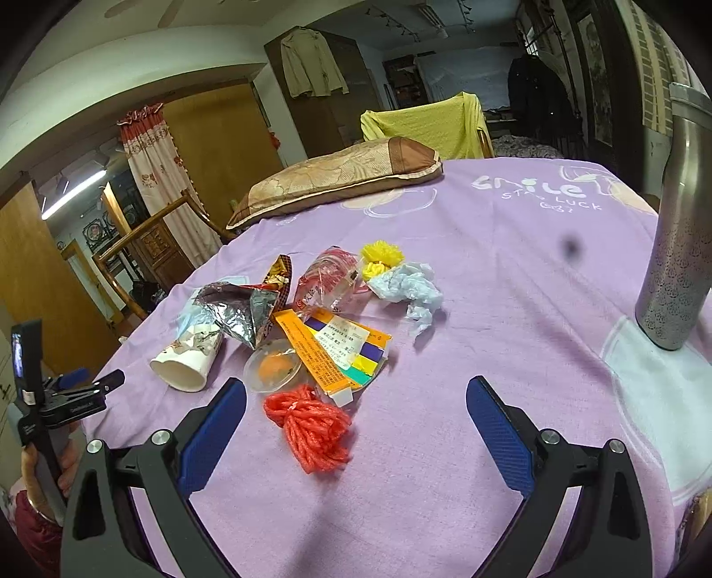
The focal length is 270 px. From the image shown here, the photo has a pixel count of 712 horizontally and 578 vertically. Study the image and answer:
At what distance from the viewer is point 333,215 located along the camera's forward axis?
21.97 inches

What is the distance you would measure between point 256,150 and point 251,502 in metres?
2.669

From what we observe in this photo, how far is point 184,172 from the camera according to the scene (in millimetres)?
1549

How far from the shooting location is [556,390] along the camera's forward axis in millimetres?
146

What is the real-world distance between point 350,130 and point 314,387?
263.4 cm

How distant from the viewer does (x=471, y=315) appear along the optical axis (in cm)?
22.7

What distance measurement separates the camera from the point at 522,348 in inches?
7.19

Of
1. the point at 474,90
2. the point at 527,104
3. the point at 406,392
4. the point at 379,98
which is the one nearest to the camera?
the point at 406,392

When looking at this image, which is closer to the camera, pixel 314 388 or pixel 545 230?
pixel 314 388

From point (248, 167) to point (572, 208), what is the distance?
2462mm

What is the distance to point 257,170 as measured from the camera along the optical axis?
2191mm

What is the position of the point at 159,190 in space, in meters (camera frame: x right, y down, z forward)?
(-1.353, -0.779, 1.399)

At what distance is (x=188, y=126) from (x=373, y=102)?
2.134 metres

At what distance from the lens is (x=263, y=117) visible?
2115 mm

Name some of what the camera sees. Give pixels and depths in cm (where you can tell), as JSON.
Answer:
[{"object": "steel flask", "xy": [679, 249]}, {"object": "red yarn tuft", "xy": [314, 429], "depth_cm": 15.6}, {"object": "orange box", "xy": [334, 349]}, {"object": "foil wrapper", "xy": [236, 309], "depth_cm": 24.5}, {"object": "brown cushion", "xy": [343, 178], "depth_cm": 60.6}, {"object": "plastic bag", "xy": [332, 282], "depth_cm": 25.0}]

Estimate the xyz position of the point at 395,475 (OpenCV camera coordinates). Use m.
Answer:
(0.024, 0.107, 0.145)

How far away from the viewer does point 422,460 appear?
14.8 cm

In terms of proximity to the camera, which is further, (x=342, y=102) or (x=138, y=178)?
(x=342, y=102)
